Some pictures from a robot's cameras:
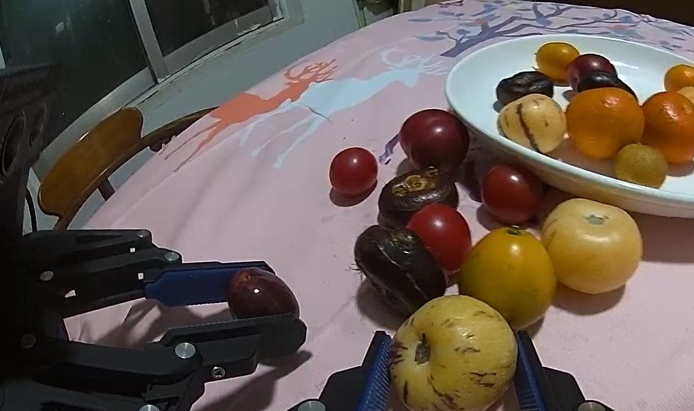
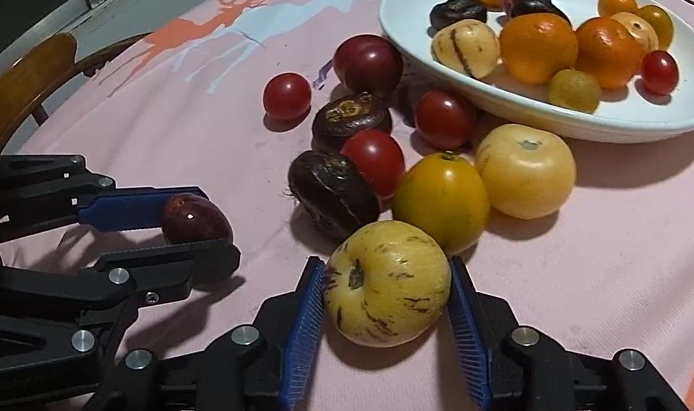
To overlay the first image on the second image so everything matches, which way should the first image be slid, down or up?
up

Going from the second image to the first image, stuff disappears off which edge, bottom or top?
bottom

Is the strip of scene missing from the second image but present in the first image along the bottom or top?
top

